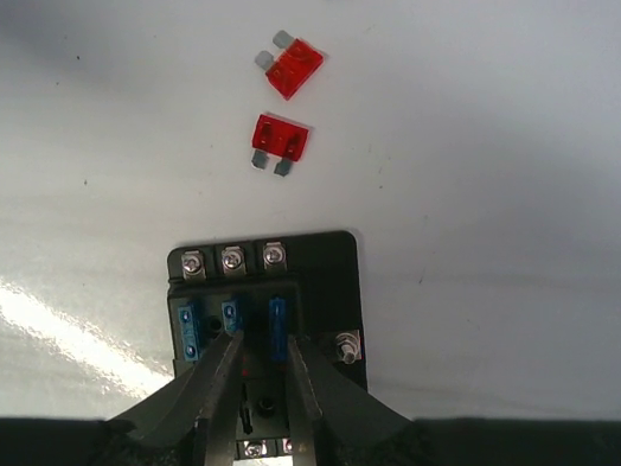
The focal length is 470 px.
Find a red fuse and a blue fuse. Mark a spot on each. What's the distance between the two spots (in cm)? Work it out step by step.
Red fuse: pixel (299, 61), depth ≈ 16.5 cm
Blue fuse: pixel (277, 310), depth ≈ 15.8 cm
Offset across the image ≈ 8.8 cm
Depth offset = 16.5 − 15.8 = 0.7 cm
Straight-line distance = √(offset across the image² + depth offset²) = √(8.8² + 0.7²) = 8.8 cm
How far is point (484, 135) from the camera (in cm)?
16.8
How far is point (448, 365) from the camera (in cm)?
18.1
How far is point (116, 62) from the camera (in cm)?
16.9
